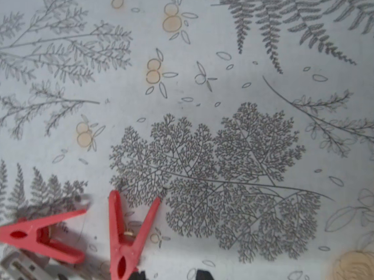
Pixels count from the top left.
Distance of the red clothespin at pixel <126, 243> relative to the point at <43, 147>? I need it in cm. about 8.6 centimeters
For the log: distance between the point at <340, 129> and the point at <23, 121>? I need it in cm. about 20.9 centimeters
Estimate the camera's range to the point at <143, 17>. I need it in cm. about 16.0 centimeters
